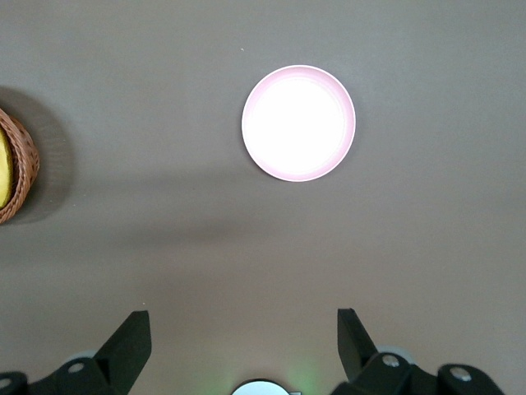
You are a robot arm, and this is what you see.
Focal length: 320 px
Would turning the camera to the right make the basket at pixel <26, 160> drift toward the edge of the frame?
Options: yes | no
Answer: yes
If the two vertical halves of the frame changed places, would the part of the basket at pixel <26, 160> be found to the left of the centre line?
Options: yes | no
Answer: no
